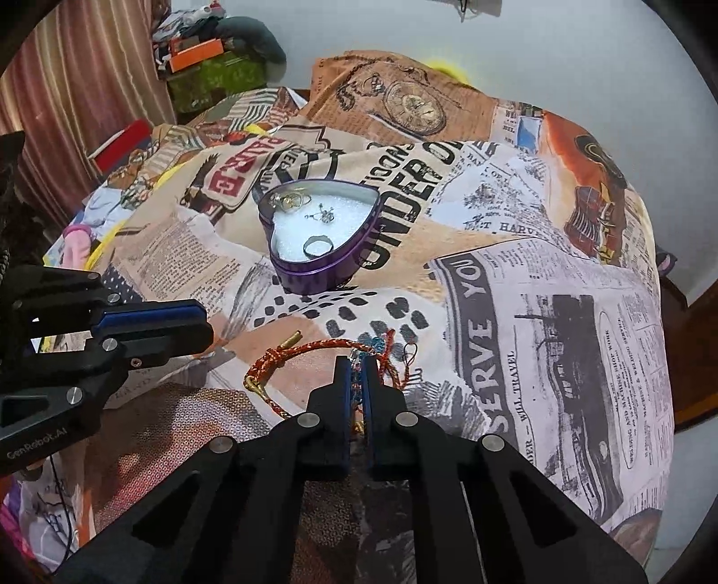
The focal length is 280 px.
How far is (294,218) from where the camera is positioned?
217 mm

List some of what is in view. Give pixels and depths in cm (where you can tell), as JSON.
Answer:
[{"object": "red-orange braided cord bracelet", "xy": [314, 349]}, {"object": "newspaper-print bedspread", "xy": [561, 315], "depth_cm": 15.2}, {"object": "purple heart-shaped tin", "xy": [323, 234], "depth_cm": 20.3}]

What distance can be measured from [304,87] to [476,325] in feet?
5.604

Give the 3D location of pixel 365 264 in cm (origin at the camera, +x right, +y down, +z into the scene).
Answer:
(1.2, -2.5, 21.3)

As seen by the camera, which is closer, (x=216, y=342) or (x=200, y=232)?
(x=216, y=342)

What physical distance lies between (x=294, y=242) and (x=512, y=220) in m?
0.186

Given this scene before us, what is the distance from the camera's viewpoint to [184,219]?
23.7cm

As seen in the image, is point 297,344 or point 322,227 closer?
point 297,344

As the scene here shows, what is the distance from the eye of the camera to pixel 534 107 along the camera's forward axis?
0.461 meters

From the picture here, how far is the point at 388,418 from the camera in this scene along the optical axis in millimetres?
83

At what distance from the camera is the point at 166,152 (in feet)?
2.007

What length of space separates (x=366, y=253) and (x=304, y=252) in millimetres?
50

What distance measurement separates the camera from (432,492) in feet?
0.163

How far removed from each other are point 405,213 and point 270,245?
0.125m

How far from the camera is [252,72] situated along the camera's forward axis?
113.2 cm

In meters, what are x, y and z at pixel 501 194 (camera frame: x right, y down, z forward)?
(0.162, -0.109, 0.250)

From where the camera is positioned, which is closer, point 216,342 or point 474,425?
point 474,425

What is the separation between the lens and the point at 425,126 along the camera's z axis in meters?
0.427
